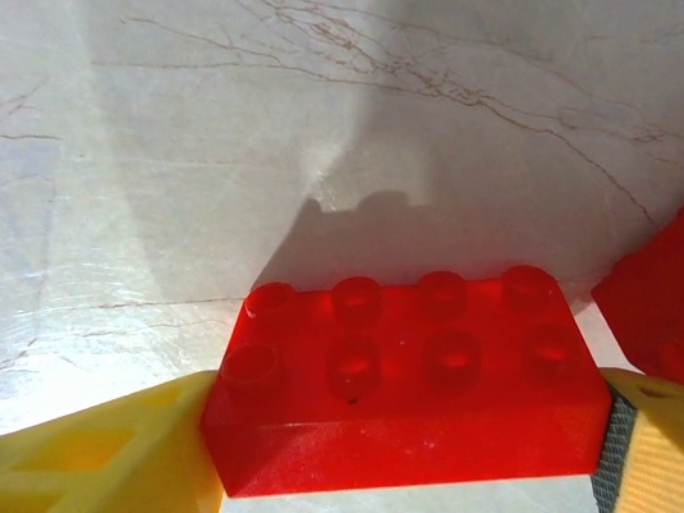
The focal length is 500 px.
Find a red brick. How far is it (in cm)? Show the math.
Location: (407, 392)
Edges: (211, 393), (595, 367)
Apparent size = sqrt((595 - 211)^2 + (393 - 367)^2) = 385 px
Physical size: about 6.4 cm
Distance = focal length * physical size / apparent size = 500 * 6.4 / 385 = 8.3 cm
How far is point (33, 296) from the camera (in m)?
0.101
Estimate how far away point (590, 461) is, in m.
0.084
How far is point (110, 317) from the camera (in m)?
0.105
